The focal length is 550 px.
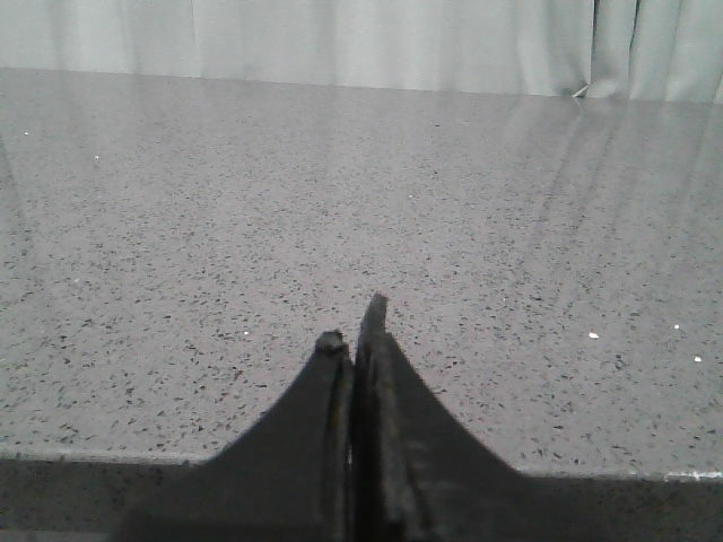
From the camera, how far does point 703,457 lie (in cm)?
19.7

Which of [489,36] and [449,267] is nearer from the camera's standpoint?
[449,267]

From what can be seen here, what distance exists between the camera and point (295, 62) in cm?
74.1

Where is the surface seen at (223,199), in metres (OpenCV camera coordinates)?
(-0.097, -0.032, 0.385)

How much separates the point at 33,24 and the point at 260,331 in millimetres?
691

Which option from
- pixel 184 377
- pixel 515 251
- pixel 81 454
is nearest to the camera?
pixel 81 454

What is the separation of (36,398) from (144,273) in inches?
3.68

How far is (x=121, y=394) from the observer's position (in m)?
0.211

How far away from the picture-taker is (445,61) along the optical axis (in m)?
0.743

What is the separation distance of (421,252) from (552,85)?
1.757ft

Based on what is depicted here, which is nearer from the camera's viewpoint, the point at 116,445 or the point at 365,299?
the point at 116,445

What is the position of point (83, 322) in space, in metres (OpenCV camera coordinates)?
(-0.125, 0.034, 0.250)

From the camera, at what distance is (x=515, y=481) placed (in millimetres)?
65

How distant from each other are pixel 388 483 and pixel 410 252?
0.260 meters

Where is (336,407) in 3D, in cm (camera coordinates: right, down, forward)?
(-0.4, 2.5, 8.6)

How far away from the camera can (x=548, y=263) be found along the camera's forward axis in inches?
12.70

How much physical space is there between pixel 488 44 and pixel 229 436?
66.8cm

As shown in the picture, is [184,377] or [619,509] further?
[184,377]

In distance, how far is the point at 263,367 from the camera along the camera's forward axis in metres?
0.229

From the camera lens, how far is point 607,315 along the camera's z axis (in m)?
0.276

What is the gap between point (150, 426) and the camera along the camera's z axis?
7.79 inches

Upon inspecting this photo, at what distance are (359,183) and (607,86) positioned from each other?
0.499 meters

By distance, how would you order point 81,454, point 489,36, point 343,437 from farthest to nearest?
point 489,36
point 81,454
point 343,437
